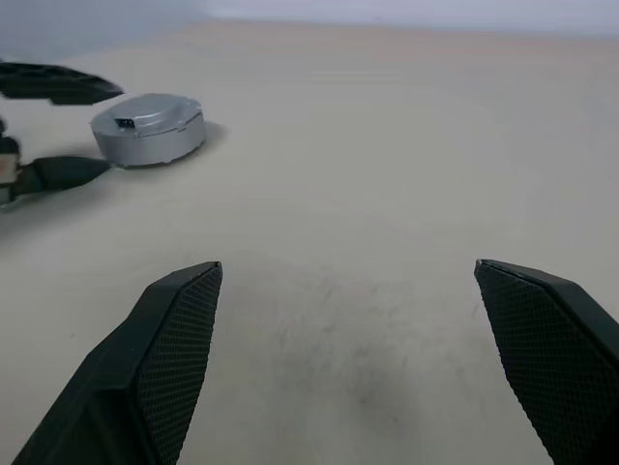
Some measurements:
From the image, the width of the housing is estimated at 81 mm.
